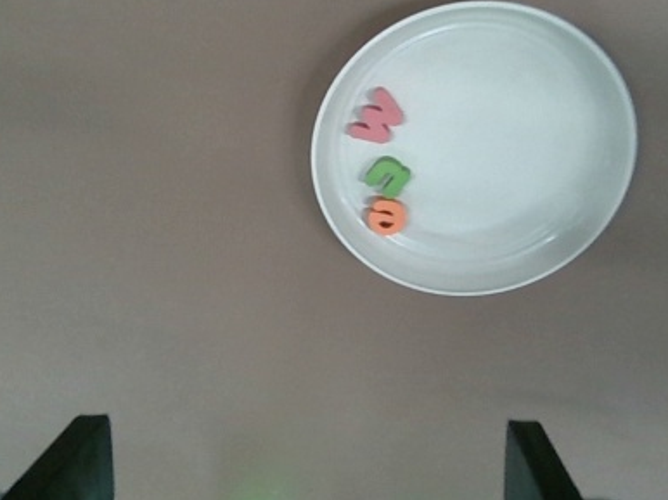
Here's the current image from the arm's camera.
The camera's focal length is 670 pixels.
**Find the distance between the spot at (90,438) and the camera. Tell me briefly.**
The distance from the camera to the spot at (90,438) is 0.14 metres.

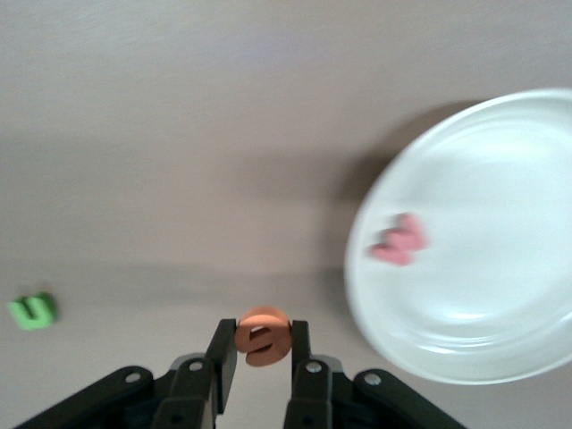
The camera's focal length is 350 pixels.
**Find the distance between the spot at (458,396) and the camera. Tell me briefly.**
The distance from the camera to the spot at (458,396) is 0.28 metres.

